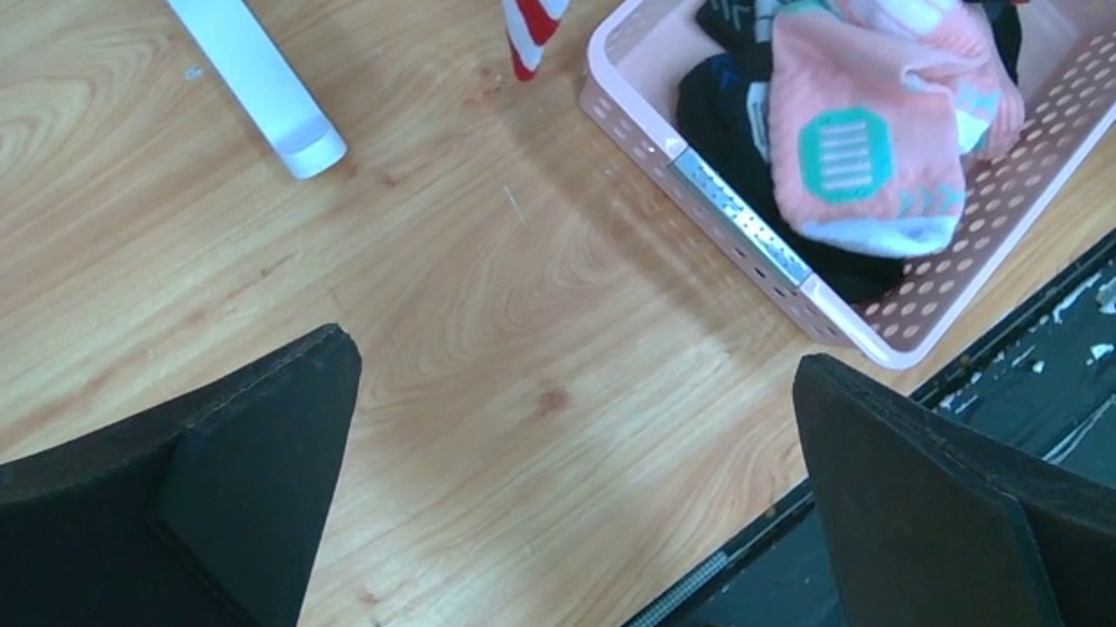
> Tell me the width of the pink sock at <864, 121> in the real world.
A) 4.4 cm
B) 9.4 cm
B) 9.4 cm
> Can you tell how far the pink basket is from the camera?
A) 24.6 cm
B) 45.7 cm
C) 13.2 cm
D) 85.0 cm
B) 45.7 cm
